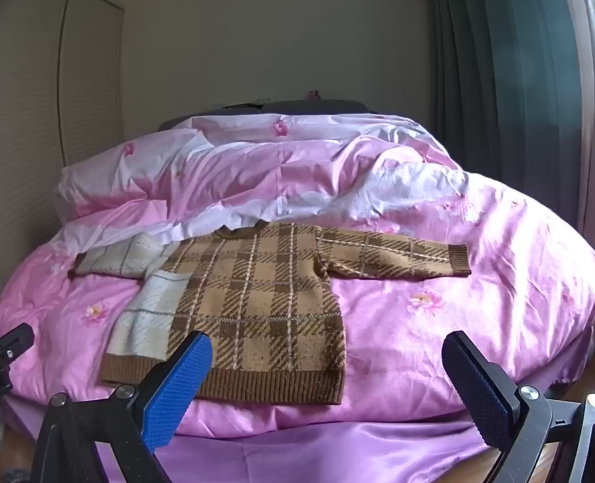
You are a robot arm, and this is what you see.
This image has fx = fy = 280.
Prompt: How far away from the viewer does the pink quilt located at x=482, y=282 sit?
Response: The photo places the pink quilt located at x=482, y=282 at a depth of 0.441 m.

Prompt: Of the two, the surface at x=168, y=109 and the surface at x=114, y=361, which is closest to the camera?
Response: Of the surface at x=114, y=361 and the surface at x=168, y=109, the one nearer the lens is the surface at x=114, y=361.

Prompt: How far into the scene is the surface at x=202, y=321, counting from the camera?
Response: The distance from the camera to the surface at x=202, y=321 is 0.406 m.

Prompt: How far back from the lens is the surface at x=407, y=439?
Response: The distance between the camera and the surface at x=407, y=439 comes out to 0.298 m.

